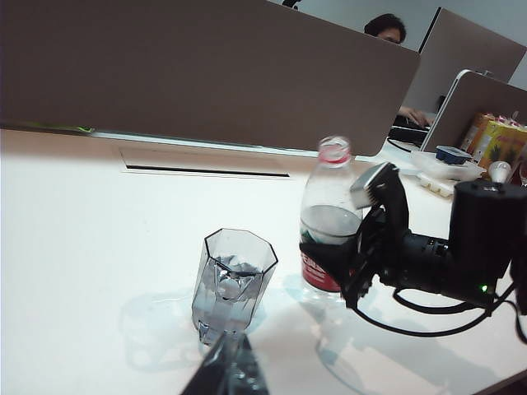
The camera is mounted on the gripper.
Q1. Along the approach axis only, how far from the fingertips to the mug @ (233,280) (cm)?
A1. about 21.4 cm

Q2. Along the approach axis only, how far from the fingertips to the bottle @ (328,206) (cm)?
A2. about 29.6 cm

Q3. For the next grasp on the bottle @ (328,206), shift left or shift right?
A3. right

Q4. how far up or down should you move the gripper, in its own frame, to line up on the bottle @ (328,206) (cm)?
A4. 13.0 cm down

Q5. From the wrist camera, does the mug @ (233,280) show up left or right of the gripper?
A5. left

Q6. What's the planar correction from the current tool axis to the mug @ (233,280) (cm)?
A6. 2.9 cm left, 16.6 cm down

